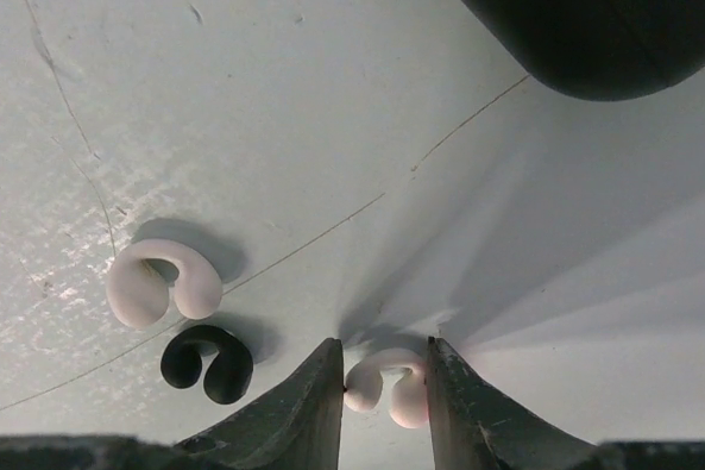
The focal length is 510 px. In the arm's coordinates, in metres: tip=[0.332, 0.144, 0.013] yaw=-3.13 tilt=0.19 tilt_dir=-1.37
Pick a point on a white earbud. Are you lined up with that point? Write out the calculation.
White earbud: at (134, 284)
Where the gripper would land: (384, 342)
Error right in the picture ≈ -0.063 m
Error up in the picture ≈ 0.028 m
Picture right, in the arm's axes = (cos(yaw), sin(yaw)) = (cos(-3.13), sin(-3.13)) = (-1.000, -0.012)
Picture up, in the arm's axes = (-sin(yaw), cos(yaw)) = (0.012, -1.000)
Move = error right × picture right + error up × picture up = -0.063 × (-1.000, -0.012) + 0.028 × (0.012, -1.000) = (0.063, -0.027) m
New position = tip + move = (0.332, 0.144) + (0.063, -0.027) = (0.395, 0.117) m
Distance to move = √(0.063² + (-0.027)²) = 0.069 m
Lined up (within 0.02 m)? 0.069 ≥ 0.02, so no
